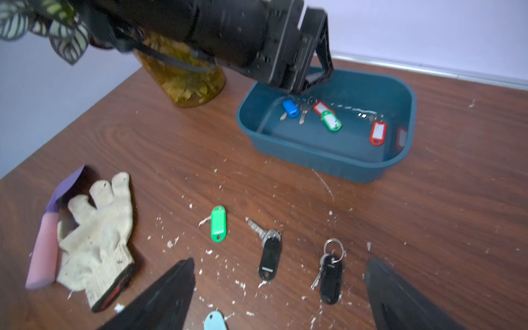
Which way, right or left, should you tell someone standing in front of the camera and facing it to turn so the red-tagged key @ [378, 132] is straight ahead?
left
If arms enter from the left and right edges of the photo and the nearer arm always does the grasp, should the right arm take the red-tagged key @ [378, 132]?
yes
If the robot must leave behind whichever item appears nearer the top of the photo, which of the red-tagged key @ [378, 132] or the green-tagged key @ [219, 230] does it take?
the green-tagged key
